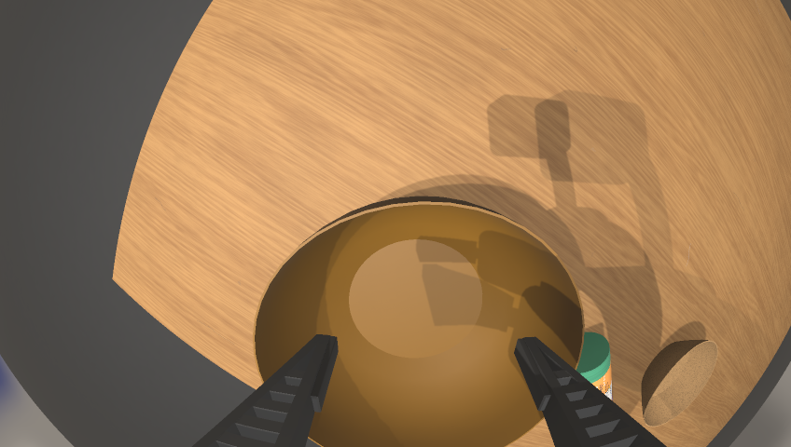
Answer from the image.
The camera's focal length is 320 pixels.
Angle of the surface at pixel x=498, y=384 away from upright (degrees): 25°
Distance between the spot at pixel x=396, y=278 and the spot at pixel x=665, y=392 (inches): 14.1 inches
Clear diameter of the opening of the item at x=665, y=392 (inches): 4.4 inches
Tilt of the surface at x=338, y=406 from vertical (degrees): 17°
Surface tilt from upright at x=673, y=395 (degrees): 31°
